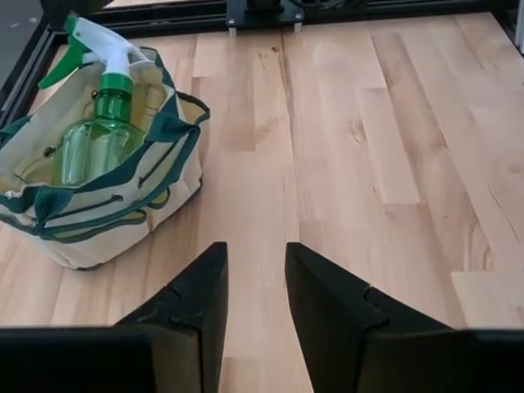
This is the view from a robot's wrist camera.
wrist-cam gripper alignment to the green spray bottle ... 117 millimetres left, then 1 millimetre up
the green spray bottle ahead of fingertips along the gripper's axis ... 199 millimetres
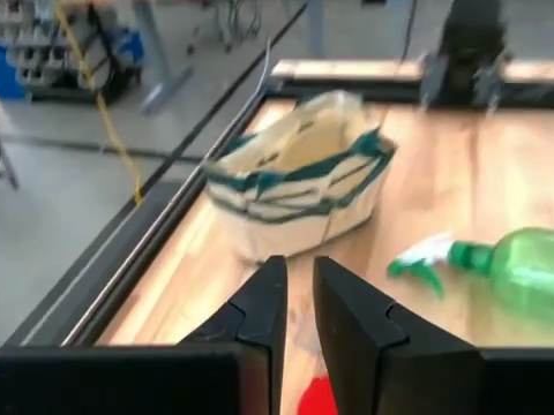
the green plastic spray bottle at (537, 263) ahead of fingertips along the gripper's axis ... 207 millimetres
